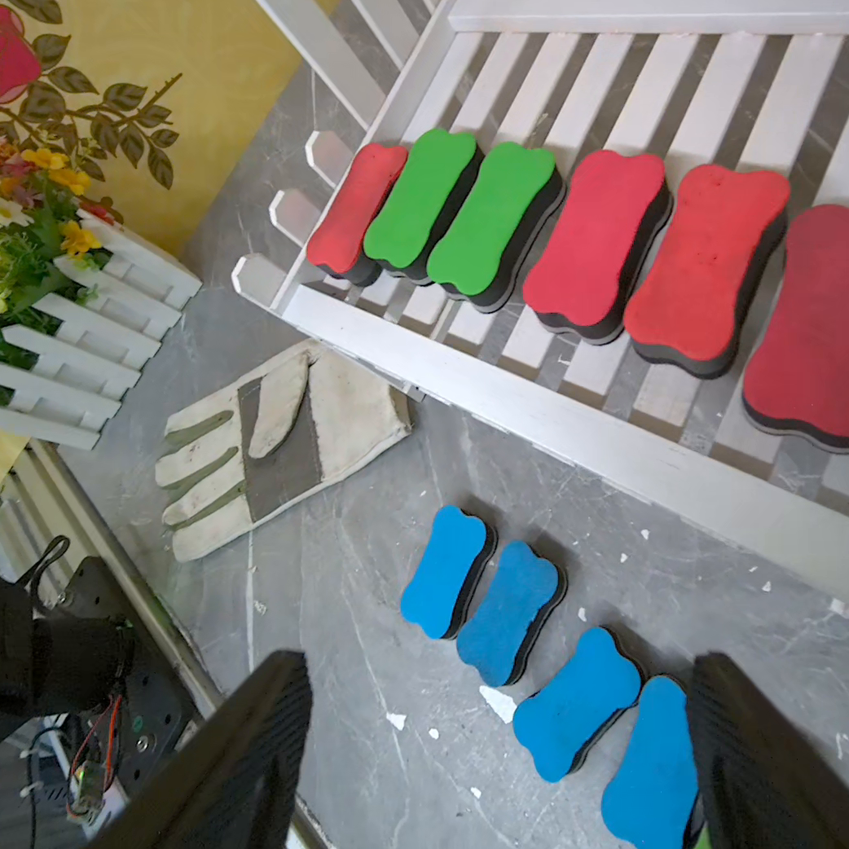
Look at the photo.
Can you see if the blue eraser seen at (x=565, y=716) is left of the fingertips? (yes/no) No.
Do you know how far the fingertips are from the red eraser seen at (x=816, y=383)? 0.130 meters.
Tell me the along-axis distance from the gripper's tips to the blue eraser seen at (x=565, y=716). 0.118 meters.
